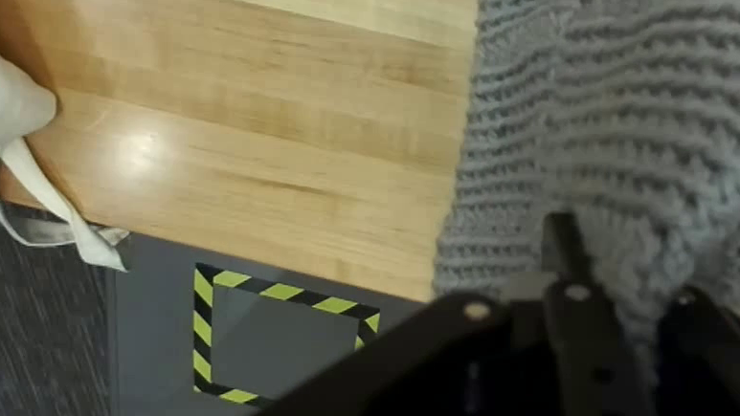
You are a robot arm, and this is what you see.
depth to the ribbed cloth at <666, 64> = 0.14 m
